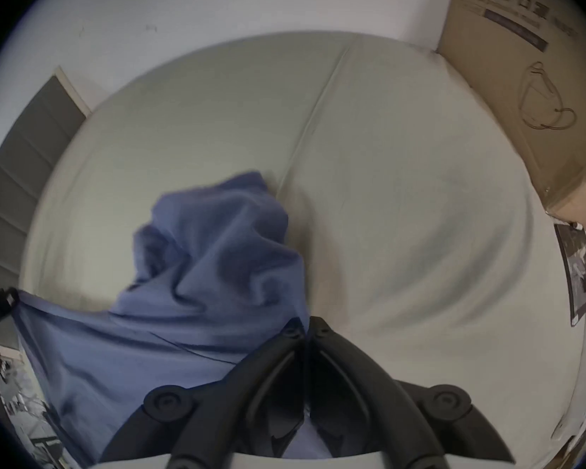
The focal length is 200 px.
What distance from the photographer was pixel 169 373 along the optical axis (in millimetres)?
114

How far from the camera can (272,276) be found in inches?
5.00

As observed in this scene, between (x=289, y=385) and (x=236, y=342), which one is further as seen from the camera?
(x=236, y=342)

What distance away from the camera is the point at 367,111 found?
7.71 inches

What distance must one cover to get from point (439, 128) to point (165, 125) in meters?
0.378

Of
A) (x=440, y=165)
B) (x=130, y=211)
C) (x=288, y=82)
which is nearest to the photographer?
(x=440, y=165)

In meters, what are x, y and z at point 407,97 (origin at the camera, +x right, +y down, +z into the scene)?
(0.158, -0.194, 0.208)

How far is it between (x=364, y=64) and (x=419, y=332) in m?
0.396

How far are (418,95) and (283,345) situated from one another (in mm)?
342

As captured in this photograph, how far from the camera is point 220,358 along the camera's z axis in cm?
11.5

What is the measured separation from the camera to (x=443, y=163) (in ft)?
0.531

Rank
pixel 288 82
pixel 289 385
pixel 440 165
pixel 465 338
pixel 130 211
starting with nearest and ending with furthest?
pixel 289 385 < pixel 465 338 < pixel 440 165 < pixel 130 211 < pixel 288 82

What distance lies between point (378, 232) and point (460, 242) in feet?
0.257

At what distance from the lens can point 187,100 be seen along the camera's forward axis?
25.6cm

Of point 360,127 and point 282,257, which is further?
point 360,127

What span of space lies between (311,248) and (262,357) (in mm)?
87

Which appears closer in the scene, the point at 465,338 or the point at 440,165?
the point at 465,338

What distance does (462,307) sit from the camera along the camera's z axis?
112 mm

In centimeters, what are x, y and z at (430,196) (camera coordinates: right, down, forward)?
(12.2, -3.5, 14.9)

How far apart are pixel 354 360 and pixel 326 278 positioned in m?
0.072

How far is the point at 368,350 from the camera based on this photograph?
114 mm

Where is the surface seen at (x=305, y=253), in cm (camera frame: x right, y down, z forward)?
(0.9, 1.3, 14.3)

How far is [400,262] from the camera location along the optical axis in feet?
0.435
